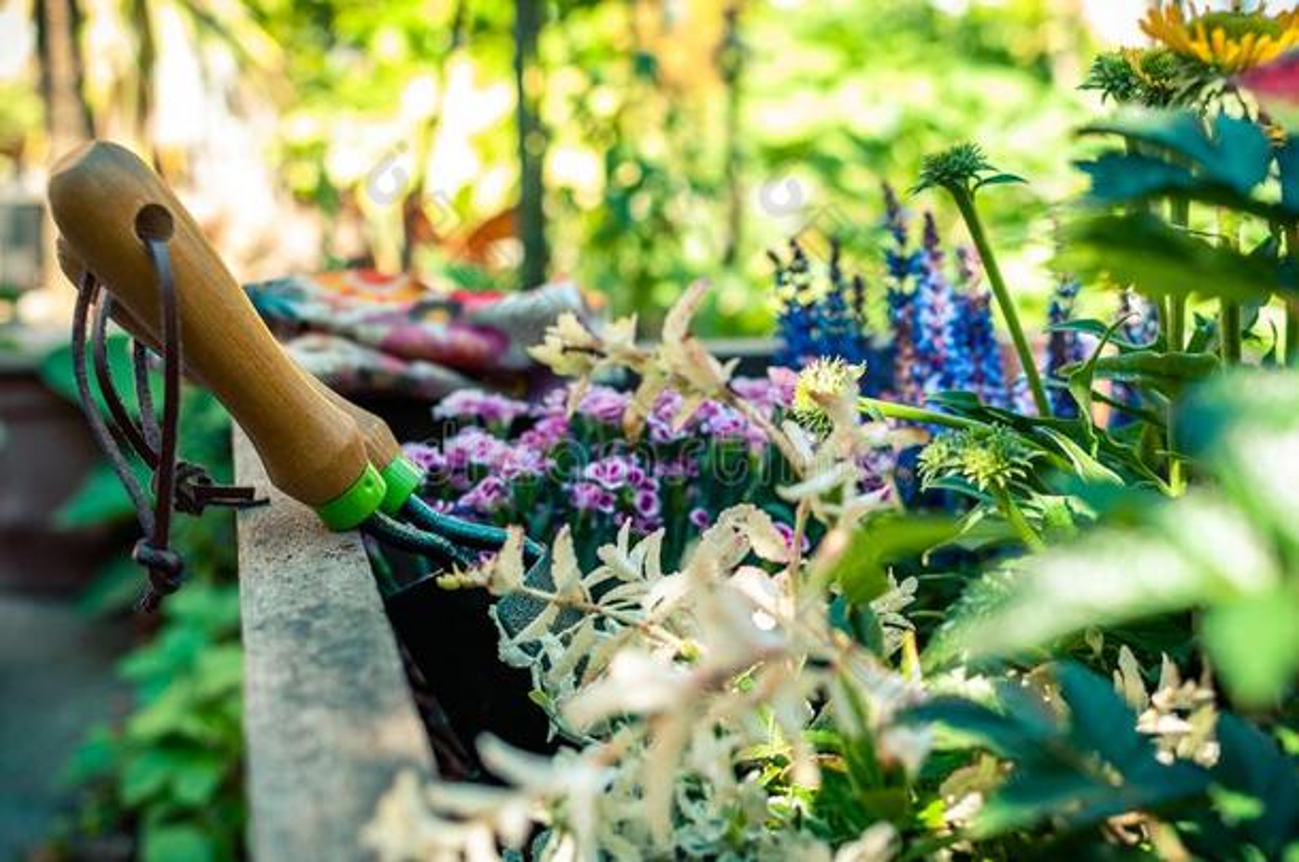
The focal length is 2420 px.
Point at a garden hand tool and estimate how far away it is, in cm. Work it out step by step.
Pixel: (228, 365)
Opposite edges: (50, 181), (446, 560)
Size in the image = sqrt((446 - 50)**2 + (560 - 181)**2) = 548 px
Real size ~ 15.7 cm
Depth = focal length * real size / size in the image = 2420 * 15.7 / 548 = 69.3 cm
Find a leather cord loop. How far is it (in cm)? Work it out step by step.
Pixel: (150, 428)
Opposite edges: (141, 211), (175, 590)
Size in the image = sqrt((175 - 141)**2 + (590 - 211)**2) = 381 px
Real size ~ 11.4 cm
Depth = focal length * real size / size in the image = 2420 * 11.4 / 381 = 72.4 cm
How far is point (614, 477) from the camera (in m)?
0.85
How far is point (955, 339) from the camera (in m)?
0.95
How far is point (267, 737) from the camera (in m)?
0.58
